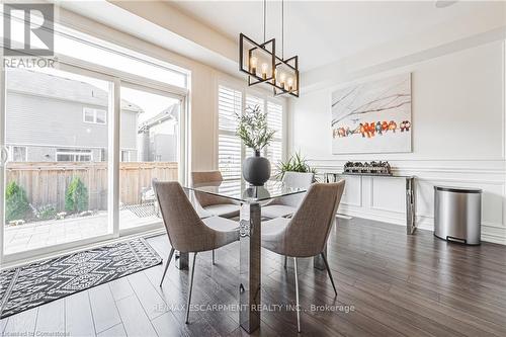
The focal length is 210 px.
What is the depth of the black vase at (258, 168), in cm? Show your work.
Endpoints: (256, 150), (256, 186)
Actual size ~ 33.8 cm
Apparent size = 186 - 150 = 36 px
Distance = focal length * actual size / apparent size = 210 * 33.8 / 36 = 197.2 cm
